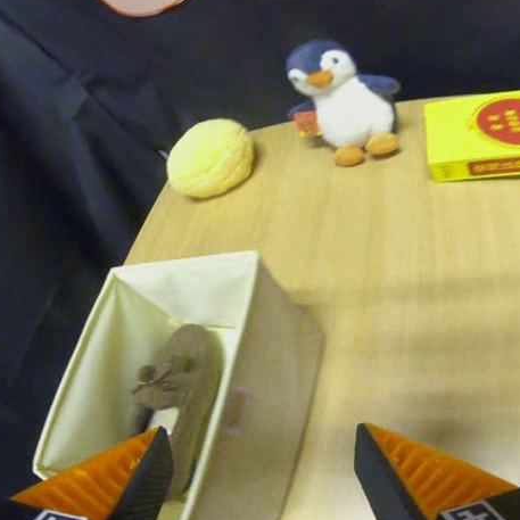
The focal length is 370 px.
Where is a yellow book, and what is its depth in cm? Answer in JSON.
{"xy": [516, 132], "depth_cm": 36.2}
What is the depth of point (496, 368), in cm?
29.6
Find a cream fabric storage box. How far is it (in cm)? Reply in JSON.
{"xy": [267, 371], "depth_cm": 28.2}
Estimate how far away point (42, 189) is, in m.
0.89
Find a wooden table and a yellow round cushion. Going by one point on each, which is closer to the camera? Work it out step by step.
Wooden table: pixel (472, 303), depth: about 34.5 cm
Yellow round cushion: pixel (211, 158), depth: about 58.4 cm
Compare the depths: 34.5 < 58.4
Closer to the camera: wooden table
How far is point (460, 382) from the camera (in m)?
0.31
